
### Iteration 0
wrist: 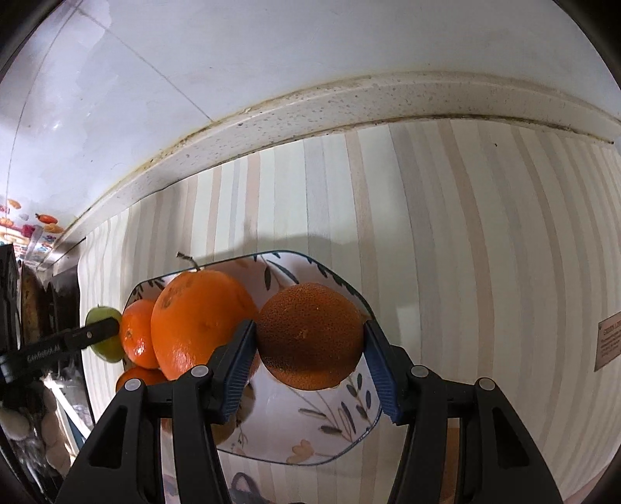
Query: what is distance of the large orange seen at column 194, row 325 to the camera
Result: approximately 11.1 cm

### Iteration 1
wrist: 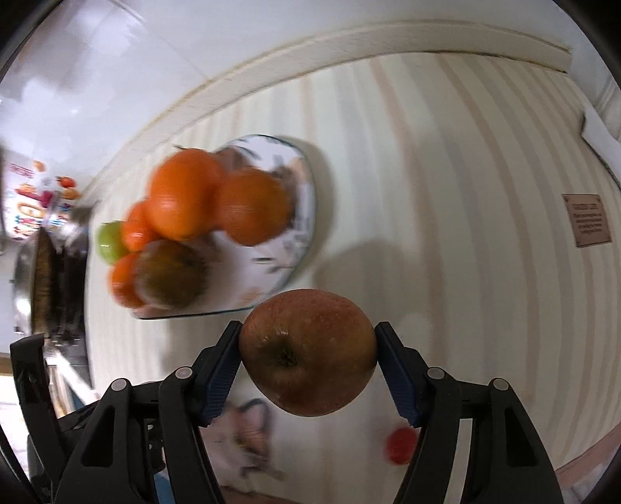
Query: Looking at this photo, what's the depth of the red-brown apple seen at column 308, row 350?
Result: approximately 8.8 cm
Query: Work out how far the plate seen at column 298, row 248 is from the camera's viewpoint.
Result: approximately 16.3 cm
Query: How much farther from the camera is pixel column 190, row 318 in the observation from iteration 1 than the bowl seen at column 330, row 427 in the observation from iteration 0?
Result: 8.4 cm
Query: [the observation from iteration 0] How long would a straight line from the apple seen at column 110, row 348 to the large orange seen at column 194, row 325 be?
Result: approximately 14.6 cm

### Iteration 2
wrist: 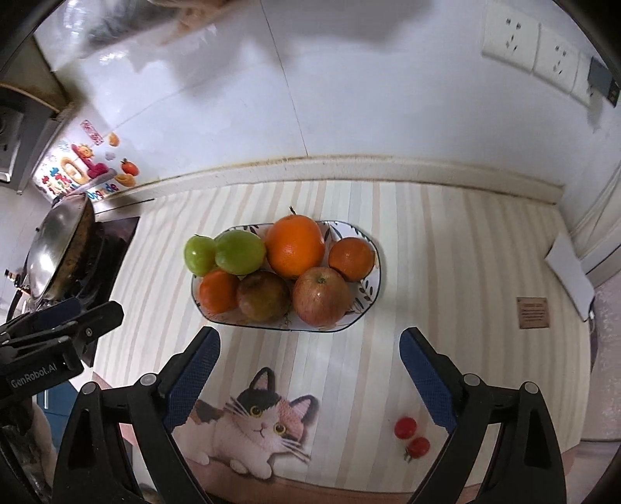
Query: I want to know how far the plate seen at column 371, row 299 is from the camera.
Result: approximately 27.7 cm
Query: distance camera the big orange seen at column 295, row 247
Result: approximately 27.3 cm
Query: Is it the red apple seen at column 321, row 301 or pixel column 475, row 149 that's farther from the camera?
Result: pixel column 475, row 149

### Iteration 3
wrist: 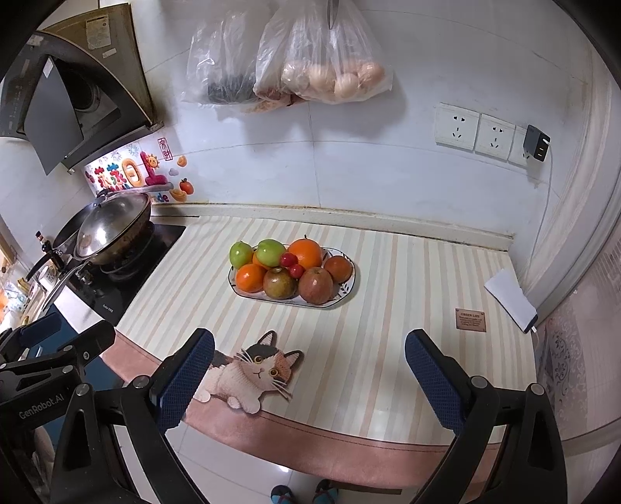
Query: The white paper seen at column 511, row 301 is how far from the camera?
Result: approximately 39.2 cm
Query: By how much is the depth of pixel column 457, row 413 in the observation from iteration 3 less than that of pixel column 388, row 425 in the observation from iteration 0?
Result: 7.8 cm
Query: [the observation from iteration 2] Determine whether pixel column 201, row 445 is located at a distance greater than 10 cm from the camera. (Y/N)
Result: Y
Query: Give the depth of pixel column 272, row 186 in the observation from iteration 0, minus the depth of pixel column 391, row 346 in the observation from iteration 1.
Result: 11.3 cm
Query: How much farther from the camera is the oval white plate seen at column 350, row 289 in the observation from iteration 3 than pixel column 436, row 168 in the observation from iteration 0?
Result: 29.8 cm
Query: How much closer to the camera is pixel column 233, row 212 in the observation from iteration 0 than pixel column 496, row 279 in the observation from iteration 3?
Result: 22.2 cm
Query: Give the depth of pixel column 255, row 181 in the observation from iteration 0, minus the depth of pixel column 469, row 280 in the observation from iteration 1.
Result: 6.8 cm
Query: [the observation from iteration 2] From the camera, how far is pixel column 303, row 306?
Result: approximately 25.7 cm
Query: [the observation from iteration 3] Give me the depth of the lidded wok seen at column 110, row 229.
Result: approximately 48.7 cm
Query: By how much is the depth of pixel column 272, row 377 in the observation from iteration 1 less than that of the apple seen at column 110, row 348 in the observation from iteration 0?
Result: 7.1 cm
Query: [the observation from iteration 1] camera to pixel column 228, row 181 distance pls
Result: approximately 15.3 cm
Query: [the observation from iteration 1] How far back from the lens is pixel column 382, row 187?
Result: approximately 17.3 cm
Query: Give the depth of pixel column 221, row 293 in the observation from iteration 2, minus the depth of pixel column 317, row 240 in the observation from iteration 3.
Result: -31.3 cm
